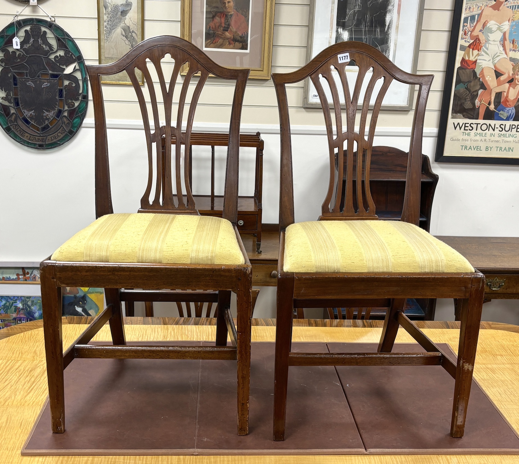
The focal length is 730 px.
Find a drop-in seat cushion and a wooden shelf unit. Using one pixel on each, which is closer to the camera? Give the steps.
Drop-in seat cushion: pixel (154, 241), depth ≈ 179.1 cm
Wooden shelf unit: pixel (243, 202), depth ≈ 306.3 cm
Depths: 179.1 < 306.3
Closer to the camera: drop-in seat cushion
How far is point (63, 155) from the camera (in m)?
3.143
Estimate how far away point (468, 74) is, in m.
3.109
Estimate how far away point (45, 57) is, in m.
3.019
